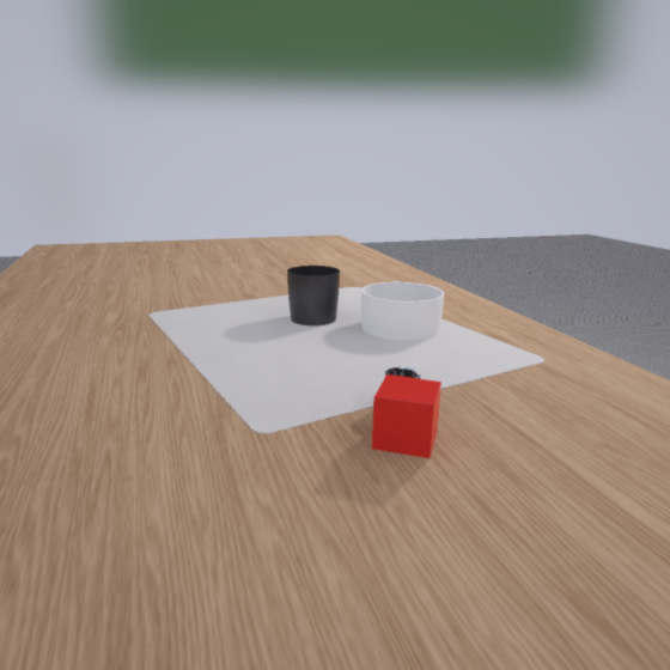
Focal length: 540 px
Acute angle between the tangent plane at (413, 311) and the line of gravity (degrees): 1
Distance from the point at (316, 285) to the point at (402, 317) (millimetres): 133
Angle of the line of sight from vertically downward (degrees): 71
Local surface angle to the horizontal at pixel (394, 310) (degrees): 89
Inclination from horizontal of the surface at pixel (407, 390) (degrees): 0
